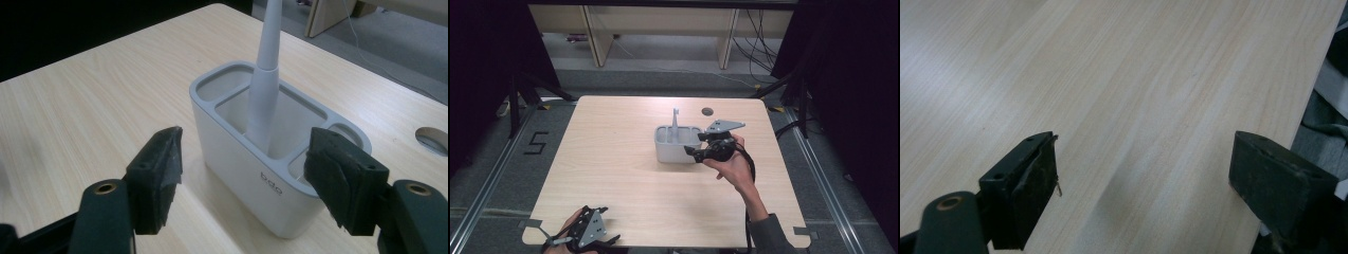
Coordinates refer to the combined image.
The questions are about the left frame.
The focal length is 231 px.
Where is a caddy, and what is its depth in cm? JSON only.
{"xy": [238, 163], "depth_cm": 19.3}
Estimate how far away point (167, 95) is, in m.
0.364
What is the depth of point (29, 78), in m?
0.399
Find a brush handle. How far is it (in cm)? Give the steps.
Pixel: (264, 90)
Edge pixels: (253, 74), (278, 78)
Apparent size = √((278 - 253)² + (78 - 74)²) = 25 px
True size ≈ 1.8 cm
Depth = focal length × true size / apparent size = 231 × 1.8 / 25 = 16.6 cm
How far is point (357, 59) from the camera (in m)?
1.440
